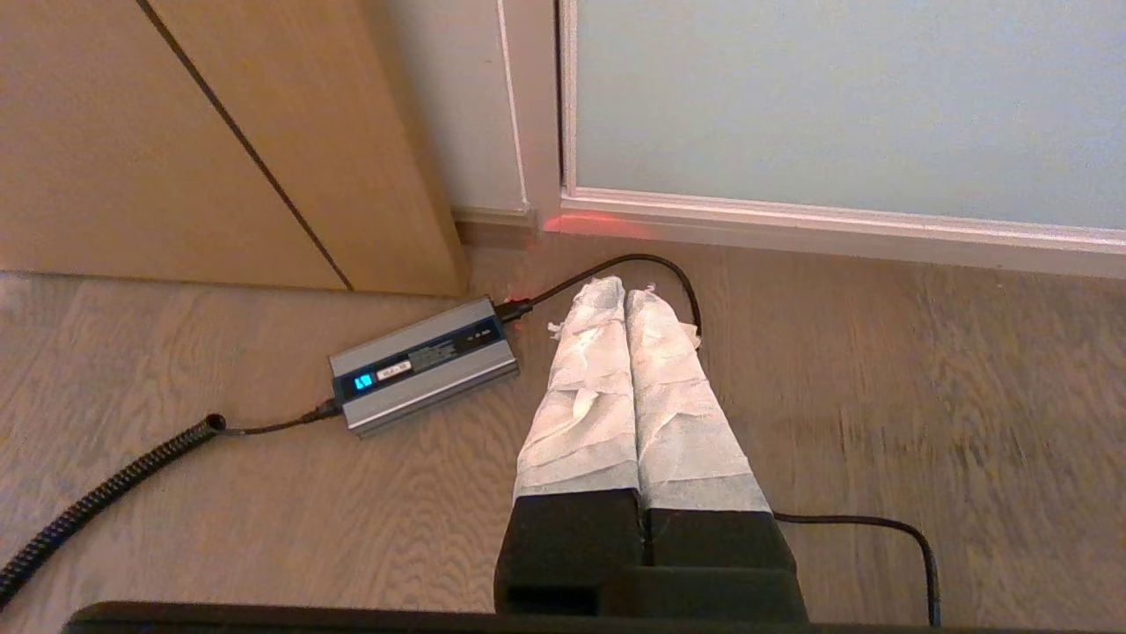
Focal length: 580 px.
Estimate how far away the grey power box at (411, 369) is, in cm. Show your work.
Real size ≈ 21.1 cm
Edges: (337, 400), (503, 333)
Size in the image = √((503 − 337)² + (400 − 333)²) = 179 px
Depth = focal length × real size / size in the image = 580 × 21.1 / 179 = 68.4 cm
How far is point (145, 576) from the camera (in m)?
0.650
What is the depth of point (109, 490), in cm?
67.2
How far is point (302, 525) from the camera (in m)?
0.669
